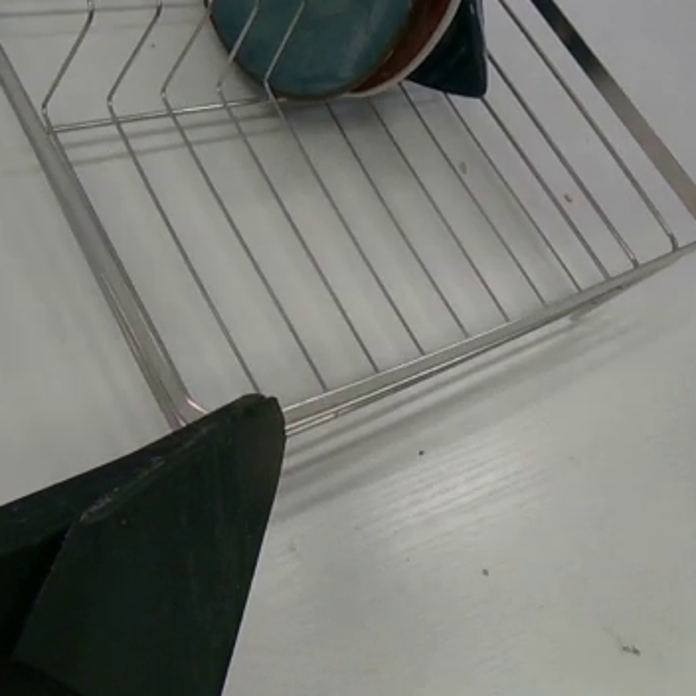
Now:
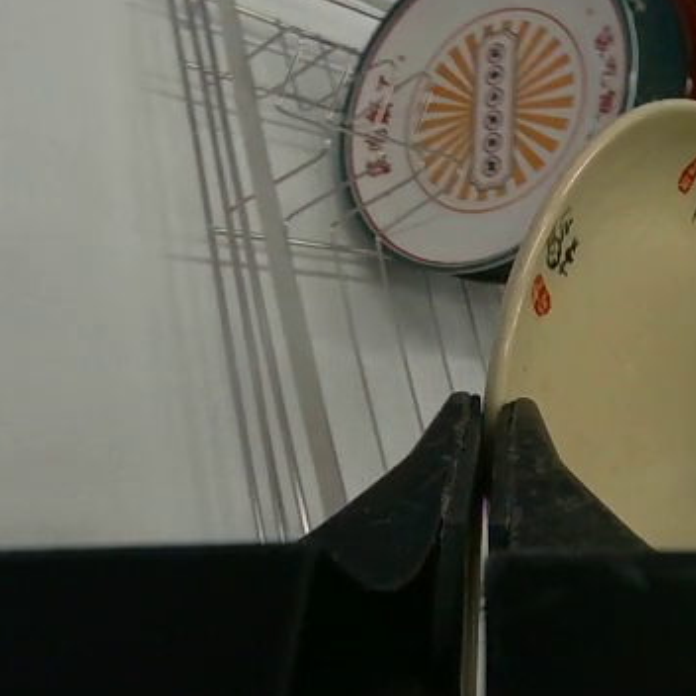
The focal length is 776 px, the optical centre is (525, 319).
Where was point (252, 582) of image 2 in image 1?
on the gripper
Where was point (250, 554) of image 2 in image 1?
on the gripper
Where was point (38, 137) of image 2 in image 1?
out of view
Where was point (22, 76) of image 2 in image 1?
out of view
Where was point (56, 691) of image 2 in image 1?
on the gripper
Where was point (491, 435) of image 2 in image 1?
on the gripper
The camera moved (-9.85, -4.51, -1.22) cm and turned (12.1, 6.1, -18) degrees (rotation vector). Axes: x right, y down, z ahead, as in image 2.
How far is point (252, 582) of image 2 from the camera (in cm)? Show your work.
Same point in image 1: it moves with the camera, so can't triangulate
Depth by eye ≈ 3.2 cm
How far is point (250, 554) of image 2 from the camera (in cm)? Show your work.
Same point in image 1: it moves with the camera, so can't triangulate
Depth by eye ≈ 3.3 cm
